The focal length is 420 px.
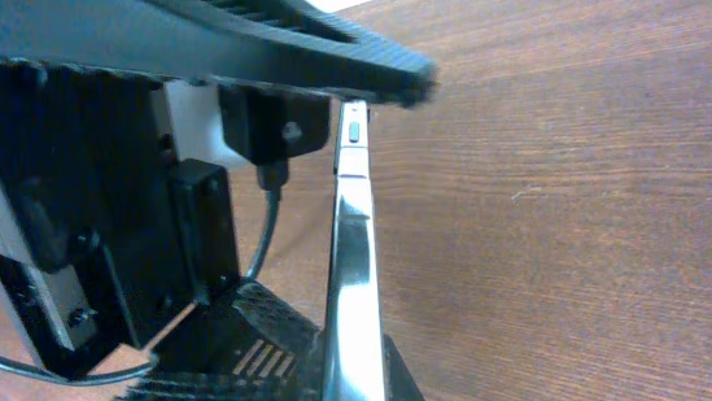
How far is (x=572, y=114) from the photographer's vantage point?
0.942 feet

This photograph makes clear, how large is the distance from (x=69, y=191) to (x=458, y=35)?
1.174ft

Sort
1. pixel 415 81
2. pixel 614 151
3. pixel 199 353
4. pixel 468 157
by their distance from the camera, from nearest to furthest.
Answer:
pixel 415 81, pixel 199 353, pixel 614 151, pixel 468 157

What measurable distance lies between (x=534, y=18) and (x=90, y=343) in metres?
0.370

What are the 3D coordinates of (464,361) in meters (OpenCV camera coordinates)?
(0.065, 0.096, 0.250)

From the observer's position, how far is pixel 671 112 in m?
0.253

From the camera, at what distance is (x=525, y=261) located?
0.848ft

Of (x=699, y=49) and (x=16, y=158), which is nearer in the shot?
(x=16, y=158)

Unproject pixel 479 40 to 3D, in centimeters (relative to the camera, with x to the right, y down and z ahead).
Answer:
(10.8, -14.0, 36.6)

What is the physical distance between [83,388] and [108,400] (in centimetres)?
5.2

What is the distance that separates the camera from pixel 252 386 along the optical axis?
0.127 metres

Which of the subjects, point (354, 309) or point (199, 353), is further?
point (199, 353)

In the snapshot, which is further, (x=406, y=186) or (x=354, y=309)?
(x=406, y=186)

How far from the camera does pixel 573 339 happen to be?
0.741ft

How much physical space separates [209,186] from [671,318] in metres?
0.227

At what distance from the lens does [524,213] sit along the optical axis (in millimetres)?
273

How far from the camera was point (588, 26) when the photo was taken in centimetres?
31.3

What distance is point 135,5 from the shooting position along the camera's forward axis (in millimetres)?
67

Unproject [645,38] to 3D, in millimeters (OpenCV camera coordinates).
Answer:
(199, -112, 285)

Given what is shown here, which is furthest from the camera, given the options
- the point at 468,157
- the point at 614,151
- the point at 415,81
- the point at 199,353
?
the point at 468,157

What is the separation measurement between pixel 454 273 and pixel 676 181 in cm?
13.8

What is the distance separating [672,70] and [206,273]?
30.0 centimetres

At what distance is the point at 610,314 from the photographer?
22.2 cm
